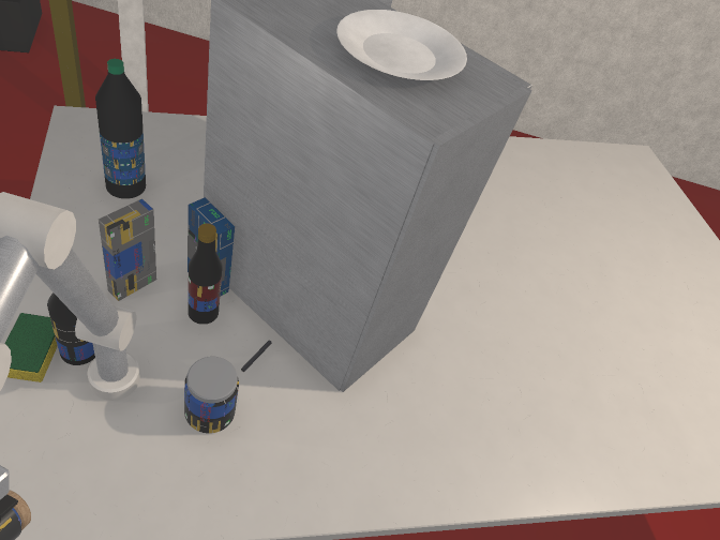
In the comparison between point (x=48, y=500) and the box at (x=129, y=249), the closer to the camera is point (x=48, y=500).
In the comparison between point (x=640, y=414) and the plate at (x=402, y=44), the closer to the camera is the plate at (x=402, y=44).
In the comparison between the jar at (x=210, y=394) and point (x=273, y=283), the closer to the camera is the jar at (x=210, y=394).
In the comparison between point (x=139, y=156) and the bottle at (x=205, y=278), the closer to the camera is the bottle at (x=205, y=278).
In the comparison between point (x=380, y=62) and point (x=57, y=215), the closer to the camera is point (x=57, y=215).
